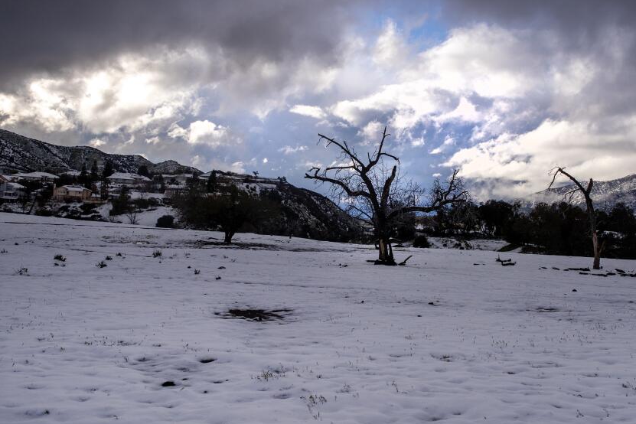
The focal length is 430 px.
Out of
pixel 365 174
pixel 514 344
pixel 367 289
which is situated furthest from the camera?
pixel 365 174

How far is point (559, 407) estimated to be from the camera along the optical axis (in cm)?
584

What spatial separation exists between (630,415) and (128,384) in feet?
23.3

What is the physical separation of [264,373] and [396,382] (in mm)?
2187

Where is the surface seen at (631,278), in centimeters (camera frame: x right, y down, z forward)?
(1845, 394, 2420)

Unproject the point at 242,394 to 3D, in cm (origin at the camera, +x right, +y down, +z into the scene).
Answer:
(-108, 267, 653)

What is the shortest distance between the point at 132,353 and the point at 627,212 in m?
80.8

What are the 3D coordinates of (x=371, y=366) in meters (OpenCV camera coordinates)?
(0.99, 2.77, 7.82)

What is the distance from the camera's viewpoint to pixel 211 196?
41369 mm

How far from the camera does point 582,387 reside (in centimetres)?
656

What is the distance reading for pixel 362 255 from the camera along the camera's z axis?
39.2 metres

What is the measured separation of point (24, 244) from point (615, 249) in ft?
222

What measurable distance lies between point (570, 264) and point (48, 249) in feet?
126

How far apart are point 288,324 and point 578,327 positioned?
25.4ft

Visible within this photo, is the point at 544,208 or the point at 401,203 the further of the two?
the point at 544,208

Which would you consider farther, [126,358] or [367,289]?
[367,289]

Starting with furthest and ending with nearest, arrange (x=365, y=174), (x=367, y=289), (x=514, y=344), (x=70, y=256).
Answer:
1. (x=365, y=174)
2. (x=70, y=256)
3. (x=367, y=289)
4. (x=514, y=344)

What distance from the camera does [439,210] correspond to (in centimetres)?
3016

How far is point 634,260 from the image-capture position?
4178cm

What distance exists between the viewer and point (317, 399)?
20.6ft

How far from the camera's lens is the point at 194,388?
6822 millimetres

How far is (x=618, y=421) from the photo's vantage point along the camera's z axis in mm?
5296

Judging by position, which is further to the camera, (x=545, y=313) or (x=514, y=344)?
(x=545, y=313)
